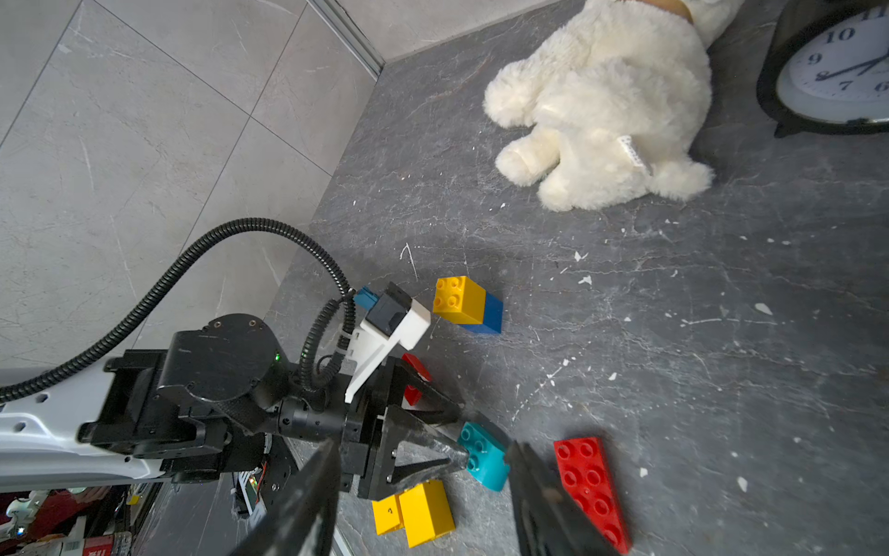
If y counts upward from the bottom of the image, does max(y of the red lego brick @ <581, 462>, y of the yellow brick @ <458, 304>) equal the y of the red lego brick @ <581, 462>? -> No
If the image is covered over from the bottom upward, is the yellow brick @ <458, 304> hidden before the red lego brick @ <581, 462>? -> No
